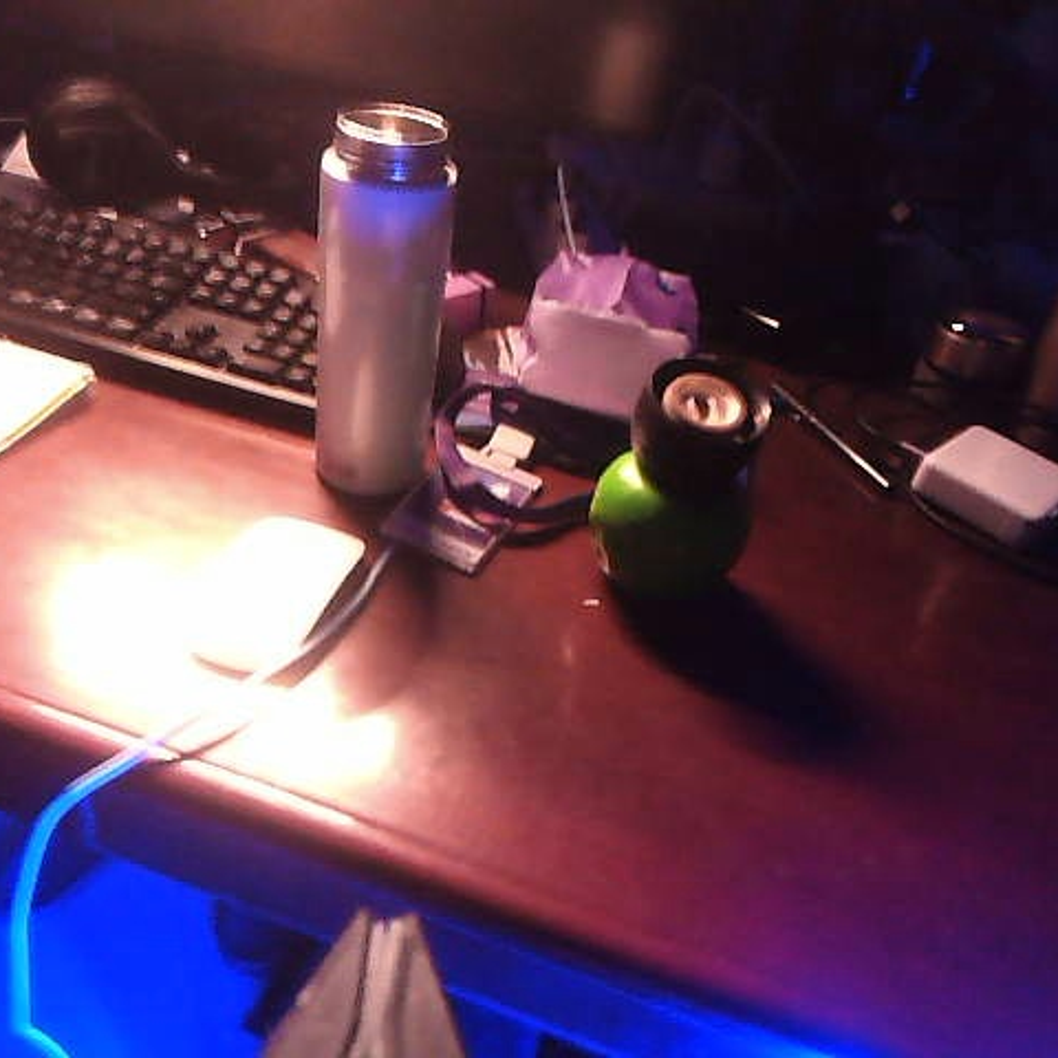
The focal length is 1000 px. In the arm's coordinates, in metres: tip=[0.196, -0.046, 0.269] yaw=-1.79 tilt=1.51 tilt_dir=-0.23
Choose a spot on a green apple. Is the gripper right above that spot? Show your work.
Green apple: at (668, 523)
Where the gripper would land: below the picture
Error right in the picture ≈ 0.113 m
Error up in the picture ≈ 0.355 m
Picture right, in the arm's axes = (cos(yaw), sin(yaw)) = (cos(-1.79), sin(-1.79)) = (-0.217, -0.976)
Picture up, in the arm's axes = (-sin(yaw), cos(yaw)) = (0.976, -0.217)
Move = error right × picture right + error up × picture up = 0.113 × (-0.217, -0.976) + 0.355 × (0.976, -0.217) = (0.322, -0.187) m
Target = tip + move = (0.196, -0.046) + (0.322, -0.187) = (0.518, -0.233) m
Distance to move = √(0.322² + (-0.187)²) = 0.372 m
Lined up (within 0.02 m)? 0.372 ≥ 0.02, so no
